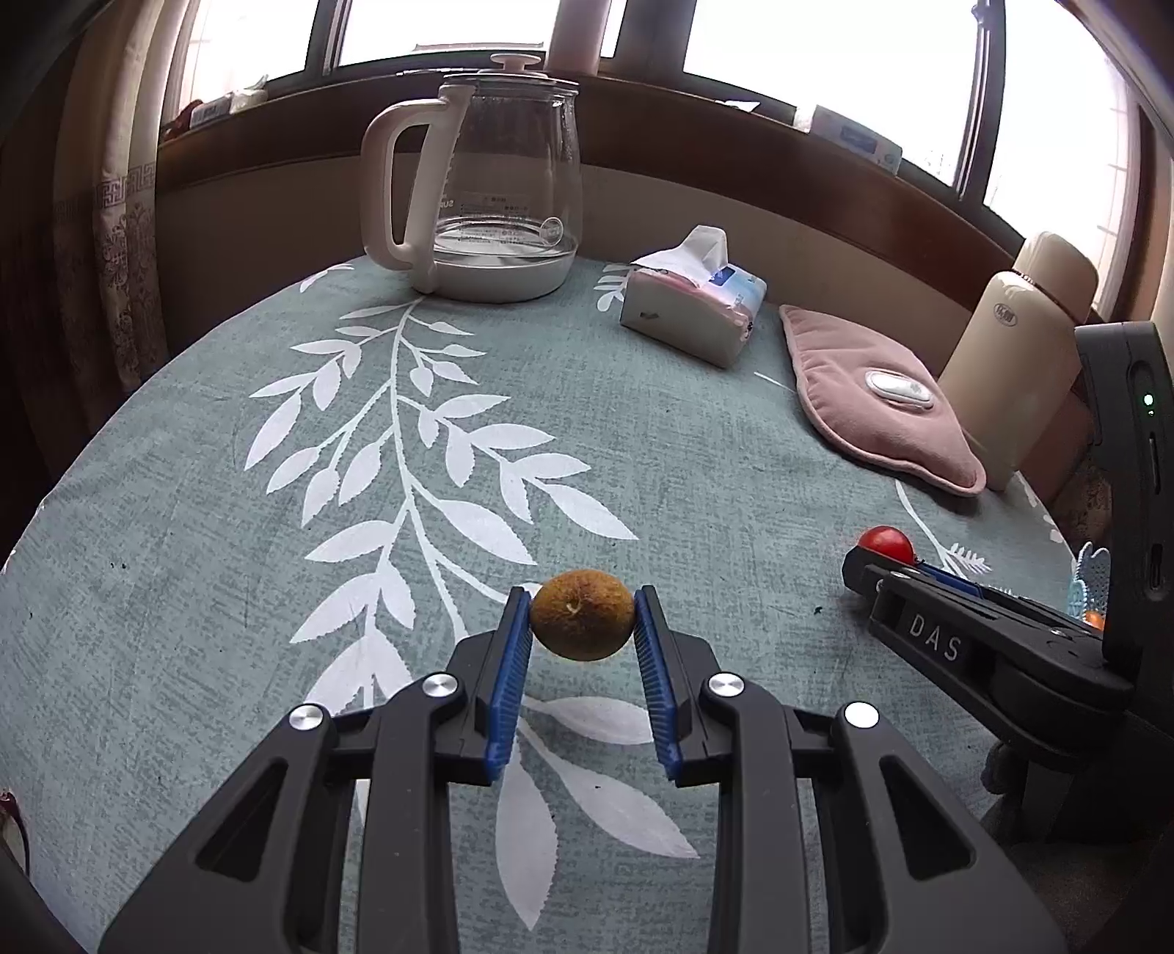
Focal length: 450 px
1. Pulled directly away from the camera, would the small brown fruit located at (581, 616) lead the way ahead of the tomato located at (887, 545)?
no
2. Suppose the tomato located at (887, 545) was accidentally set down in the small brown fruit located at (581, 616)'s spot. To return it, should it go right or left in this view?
right
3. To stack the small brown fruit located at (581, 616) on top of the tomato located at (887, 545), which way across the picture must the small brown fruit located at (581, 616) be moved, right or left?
right
